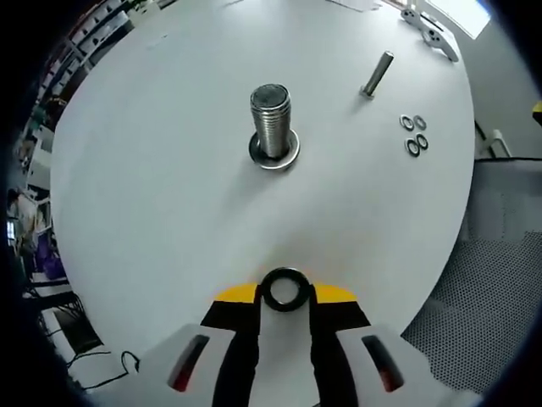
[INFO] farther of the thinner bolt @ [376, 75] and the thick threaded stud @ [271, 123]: The thinner bolt.
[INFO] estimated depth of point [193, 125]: 0.14 m.
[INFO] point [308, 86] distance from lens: 0.15 m.
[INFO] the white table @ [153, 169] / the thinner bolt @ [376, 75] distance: 0.23 m.
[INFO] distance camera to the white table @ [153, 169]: 0.14 m.
